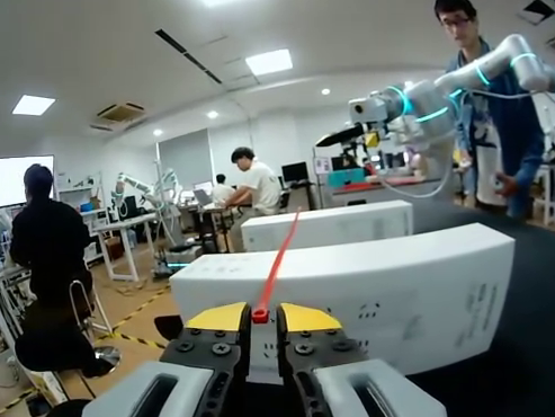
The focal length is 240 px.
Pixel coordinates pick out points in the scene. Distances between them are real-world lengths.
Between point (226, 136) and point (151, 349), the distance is 4.91 meters.
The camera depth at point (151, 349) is 1.23 meters.
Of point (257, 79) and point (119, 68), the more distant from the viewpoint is point (257, 79).
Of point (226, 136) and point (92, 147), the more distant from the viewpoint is point (226, 136).
